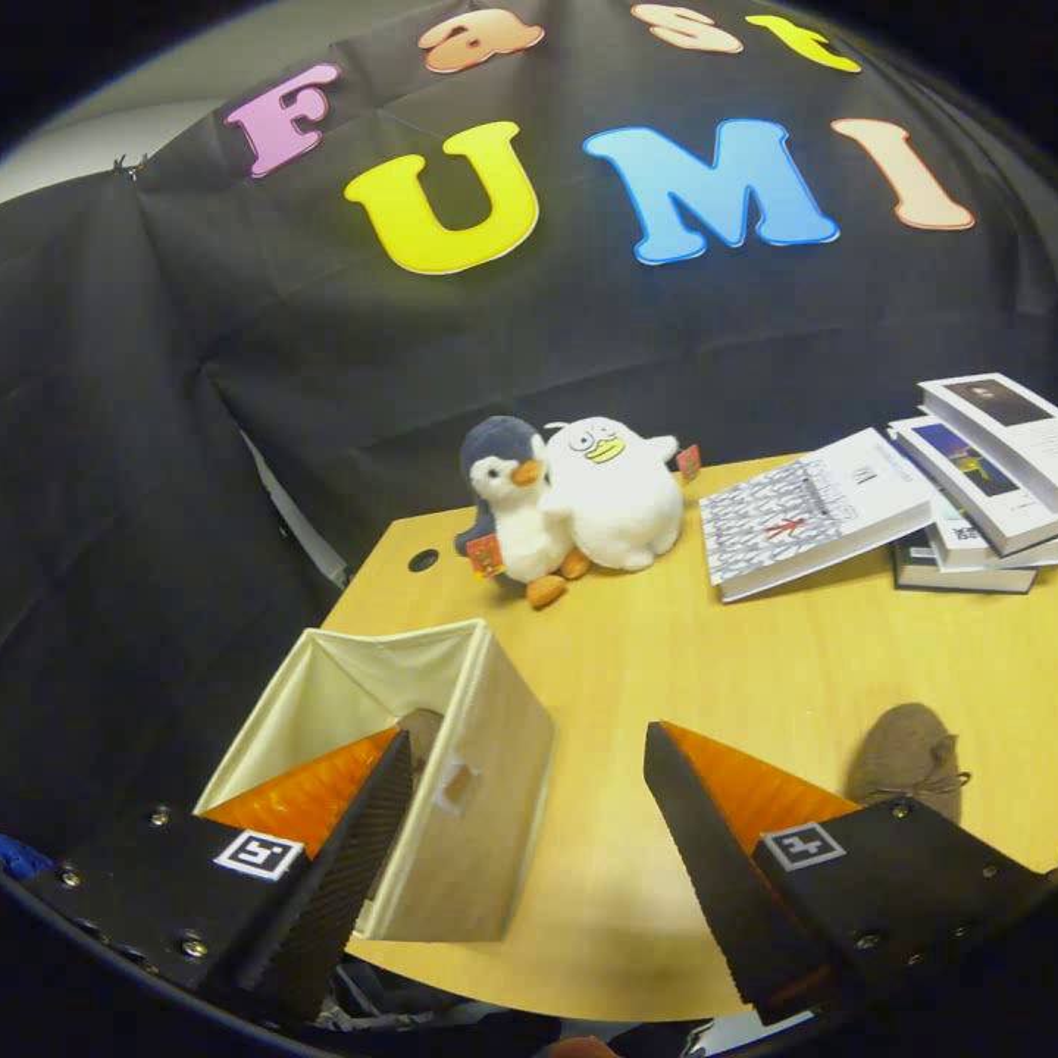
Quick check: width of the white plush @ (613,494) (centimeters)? 15.5 cm.
